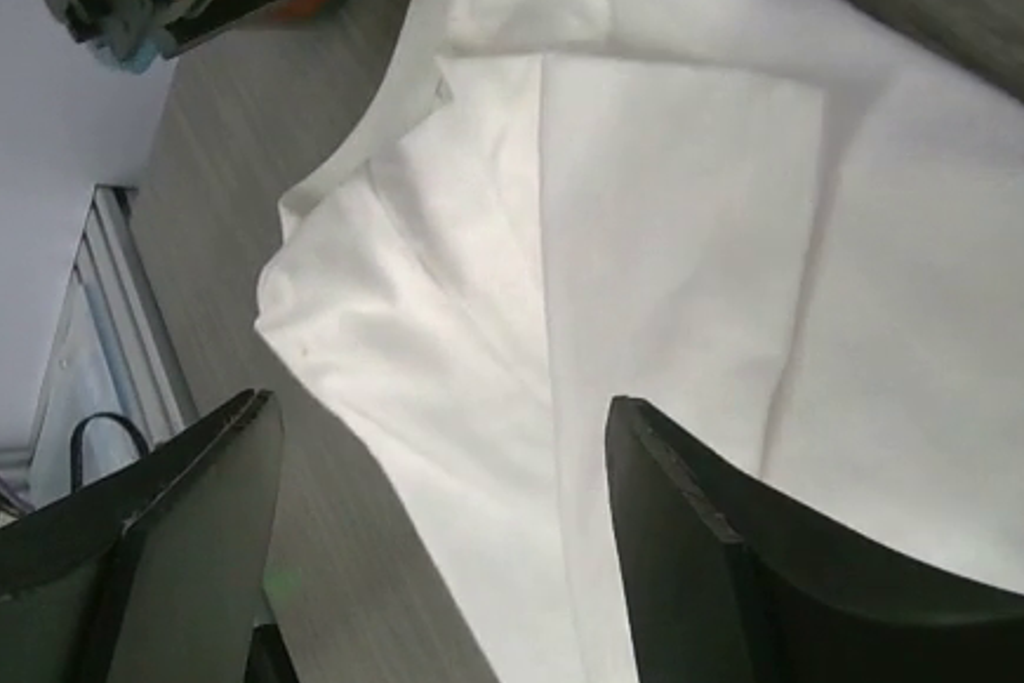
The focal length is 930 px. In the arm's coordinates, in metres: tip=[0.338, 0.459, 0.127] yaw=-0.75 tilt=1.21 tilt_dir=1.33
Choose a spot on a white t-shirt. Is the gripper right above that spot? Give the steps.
White t-shirt: at (688, 234)
Going straight down, the gripper lands at: (788, 405)
Gap right in the picture: about -0.018 m
Gap up in the picture: about 0.041 m
Picture right, in the arm's axes = (cos(yaw), sin(yaw)) = (cos(-0.75), sin(-0.75)) = (0.732, -0.682)
Picture up, in the arm's axes = (-sin(yaw), cos(yaw)) = (0.682, 0.732)
Move = gap right * picture right + gap up * picture up = -0.018 * (0.732, -0.682) + 0.041 * (0.682, 0.732) = (0.015, 0.042) m
New position = tip + move = (0.338, 0.459) + (0.015, 0.042) = (0.353, 0.501) m
Distance to move = sqrt(0.015^2 + 0.042^2) = 0.045 m
Lined up (within 0.02 m)? 0.045 >= 0.02, so no
